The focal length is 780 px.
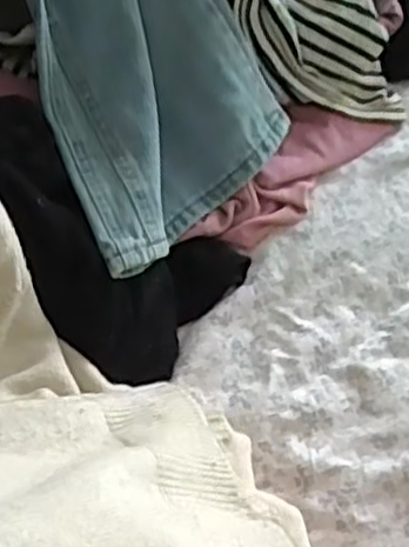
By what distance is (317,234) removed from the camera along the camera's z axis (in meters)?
0.625

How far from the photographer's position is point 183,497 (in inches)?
15.02

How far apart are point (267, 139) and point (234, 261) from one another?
0.101 m

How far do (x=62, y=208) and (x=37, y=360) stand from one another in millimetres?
106

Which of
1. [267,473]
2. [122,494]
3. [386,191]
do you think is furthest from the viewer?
[386,191]

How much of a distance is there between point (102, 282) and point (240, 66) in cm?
20.1

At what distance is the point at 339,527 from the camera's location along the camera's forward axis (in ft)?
1.670

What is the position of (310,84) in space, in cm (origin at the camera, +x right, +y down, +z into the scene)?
(8.5, -15.2, 66.5)

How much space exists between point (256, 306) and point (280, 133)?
0.142 m

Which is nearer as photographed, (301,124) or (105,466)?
(105,466)

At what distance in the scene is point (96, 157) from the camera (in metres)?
0.581

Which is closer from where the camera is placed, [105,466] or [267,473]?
[105,466]

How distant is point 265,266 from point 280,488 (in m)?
0.172

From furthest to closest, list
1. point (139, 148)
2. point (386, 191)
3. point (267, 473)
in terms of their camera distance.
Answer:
point (386, 191), point (139, 148), point (267, 473)

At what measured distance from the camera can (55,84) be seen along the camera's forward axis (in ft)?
1.945

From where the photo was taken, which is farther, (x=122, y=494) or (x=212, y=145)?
(x=212, y=145)

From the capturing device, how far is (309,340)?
58.2 cm

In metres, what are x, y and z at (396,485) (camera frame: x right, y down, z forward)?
(0.129, 0.143, 0.527)

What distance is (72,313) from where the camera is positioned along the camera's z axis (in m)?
0.541

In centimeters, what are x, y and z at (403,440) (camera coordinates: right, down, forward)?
(13.7, 11.6, 54.6)

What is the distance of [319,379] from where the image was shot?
22.41 inches

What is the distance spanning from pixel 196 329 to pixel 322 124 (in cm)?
21.0

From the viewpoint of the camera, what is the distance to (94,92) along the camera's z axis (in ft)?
1.949
